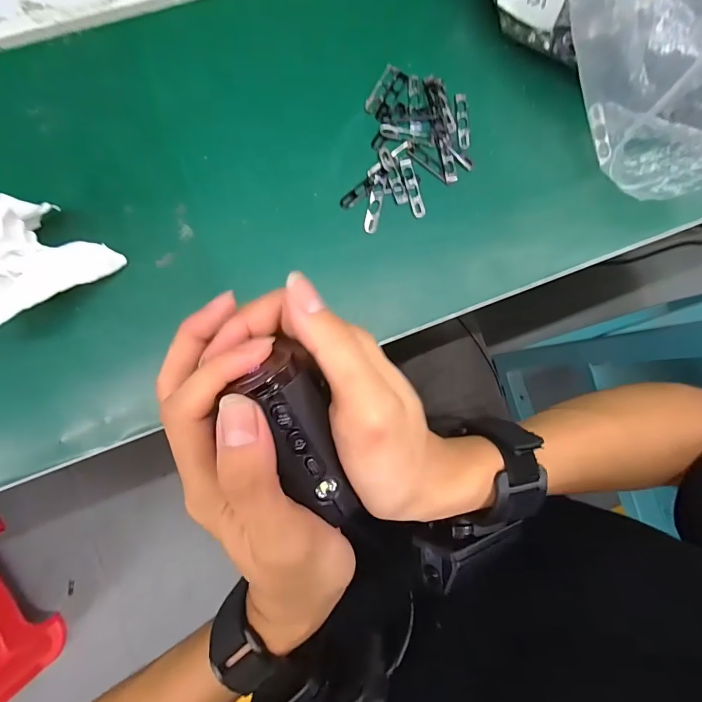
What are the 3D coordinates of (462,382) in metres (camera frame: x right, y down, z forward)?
(0.131, 0.036, 0.468)

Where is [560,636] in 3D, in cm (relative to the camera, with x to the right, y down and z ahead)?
(12.6, 17.2, 24.0)

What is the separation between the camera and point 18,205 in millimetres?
247

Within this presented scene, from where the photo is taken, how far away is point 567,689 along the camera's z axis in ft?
0.754

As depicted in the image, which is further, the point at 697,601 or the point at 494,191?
the point at 494,191

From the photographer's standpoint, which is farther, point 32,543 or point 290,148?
point 32,543

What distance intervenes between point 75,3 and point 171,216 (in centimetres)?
17.7

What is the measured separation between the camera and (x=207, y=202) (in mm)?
296

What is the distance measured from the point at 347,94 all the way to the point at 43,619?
3.842 ft

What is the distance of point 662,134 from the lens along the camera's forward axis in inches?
11.55

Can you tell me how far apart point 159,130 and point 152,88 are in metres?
0.032

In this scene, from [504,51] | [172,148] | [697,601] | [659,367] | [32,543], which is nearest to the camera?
[697,601]

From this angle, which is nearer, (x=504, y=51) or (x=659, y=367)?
(x=504, y=51)

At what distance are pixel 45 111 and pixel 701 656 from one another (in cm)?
52.7

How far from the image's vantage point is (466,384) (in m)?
0.465

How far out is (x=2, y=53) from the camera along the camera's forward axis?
0.296 m

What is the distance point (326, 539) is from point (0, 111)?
381 millimetres

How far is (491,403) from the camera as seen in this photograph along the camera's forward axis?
458 mm

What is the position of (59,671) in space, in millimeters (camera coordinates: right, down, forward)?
(-623, 684, 854)

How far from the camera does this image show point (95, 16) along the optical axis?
301 mm

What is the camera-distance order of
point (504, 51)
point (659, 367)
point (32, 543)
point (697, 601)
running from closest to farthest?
point (697, 601), point (504, 51), point (659, 367), point (32, 543)

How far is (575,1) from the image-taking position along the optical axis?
0.270 metres

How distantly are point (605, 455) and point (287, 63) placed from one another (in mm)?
370
